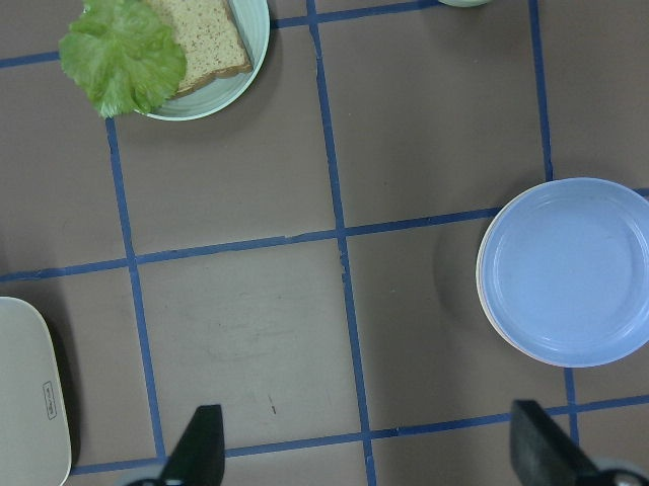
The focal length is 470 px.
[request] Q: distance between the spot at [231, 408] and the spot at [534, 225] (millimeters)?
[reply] 406 mm
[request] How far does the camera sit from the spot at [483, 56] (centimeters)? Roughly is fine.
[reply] 53 cm
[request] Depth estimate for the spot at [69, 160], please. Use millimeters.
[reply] 535 mm
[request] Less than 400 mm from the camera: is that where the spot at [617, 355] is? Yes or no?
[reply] No
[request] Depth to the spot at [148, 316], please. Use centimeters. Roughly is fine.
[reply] 55 cm
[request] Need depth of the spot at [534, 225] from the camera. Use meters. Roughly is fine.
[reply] 0.53 m
